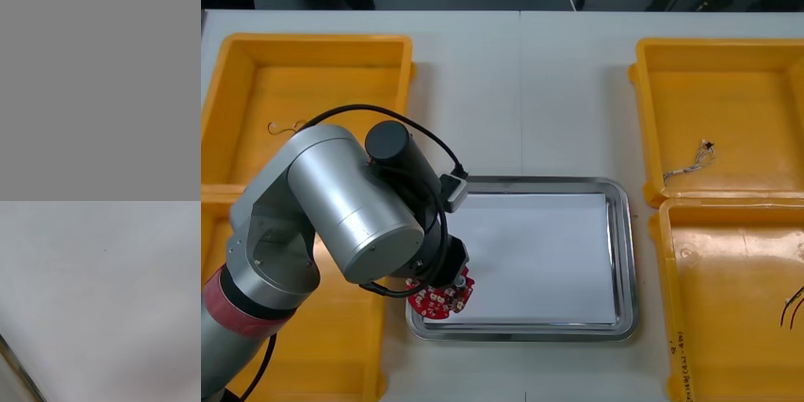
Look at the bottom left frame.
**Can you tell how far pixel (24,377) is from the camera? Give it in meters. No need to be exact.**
Depth: 0.15 meters.

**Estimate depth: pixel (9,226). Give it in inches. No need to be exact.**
Looks like 5 inches.

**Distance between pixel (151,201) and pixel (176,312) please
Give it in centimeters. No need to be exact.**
They're about 5 centimeters apart.

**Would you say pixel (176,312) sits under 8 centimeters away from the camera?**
no

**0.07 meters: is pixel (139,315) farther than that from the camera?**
yes

